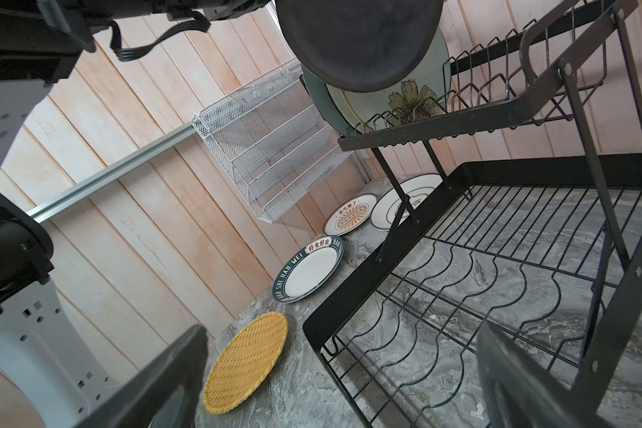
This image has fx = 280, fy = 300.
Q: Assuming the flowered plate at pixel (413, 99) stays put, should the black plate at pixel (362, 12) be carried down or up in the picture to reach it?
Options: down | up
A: down
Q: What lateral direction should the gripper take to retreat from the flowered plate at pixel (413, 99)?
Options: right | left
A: left
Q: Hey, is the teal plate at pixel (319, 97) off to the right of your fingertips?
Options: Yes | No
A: No
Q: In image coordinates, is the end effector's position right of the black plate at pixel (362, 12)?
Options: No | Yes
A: No
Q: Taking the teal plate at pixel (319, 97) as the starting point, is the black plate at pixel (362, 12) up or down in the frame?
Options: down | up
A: up
